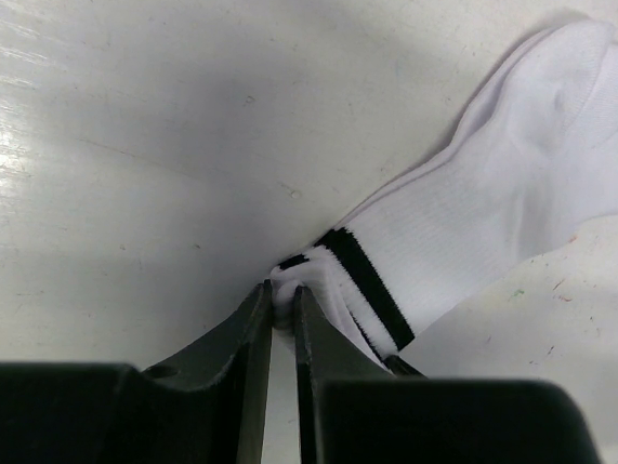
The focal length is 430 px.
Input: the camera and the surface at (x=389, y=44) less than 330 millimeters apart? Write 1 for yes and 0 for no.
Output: 1
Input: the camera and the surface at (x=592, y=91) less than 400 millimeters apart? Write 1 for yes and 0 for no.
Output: 1
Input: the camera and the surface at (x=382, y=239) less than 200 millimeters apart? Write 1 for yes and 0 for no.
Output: 1
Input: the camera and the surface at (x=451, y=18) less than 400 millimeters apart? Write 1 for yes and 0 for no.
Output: 1
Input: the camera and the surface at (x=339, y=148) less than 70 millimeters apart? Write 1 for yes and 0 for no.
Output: 0
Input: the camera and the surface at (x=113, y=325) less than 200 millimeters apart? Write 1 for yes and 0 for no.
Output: 1
